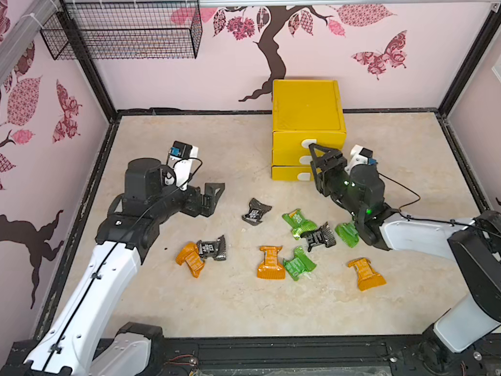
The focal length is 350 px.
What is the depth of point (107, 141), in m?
1.231
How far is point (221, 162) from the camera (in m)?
1.102
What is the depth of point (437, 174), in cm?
106.6
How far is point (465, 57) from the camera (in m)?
1.106
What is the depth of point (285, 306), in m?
0.830
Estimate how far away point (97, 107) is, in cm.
120.2
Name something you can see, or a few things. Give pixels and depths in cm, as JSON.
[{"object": "black wire basket", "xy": [73, 31], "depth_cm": 99.7}]
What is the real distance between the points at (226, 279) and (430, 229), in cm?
51.1
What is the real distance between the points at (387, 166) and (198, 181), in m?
0.586
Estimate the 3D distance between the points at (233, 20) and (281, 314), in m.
0.803
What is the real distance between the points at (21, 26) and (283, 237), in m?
0.806
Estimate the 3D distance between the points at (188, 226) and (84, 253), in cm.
27.1
